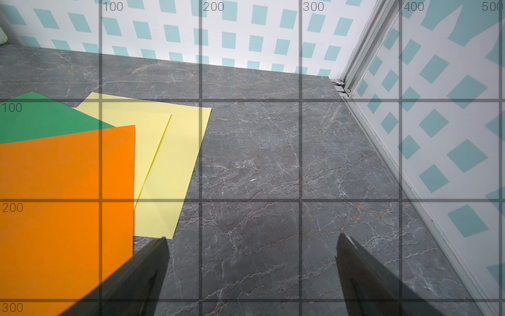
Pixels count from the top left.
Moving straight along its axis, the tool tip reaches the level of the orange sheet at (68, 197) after 8 centimetres.
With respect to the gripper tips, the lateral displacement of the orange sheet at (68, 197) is 18 centimetres left.
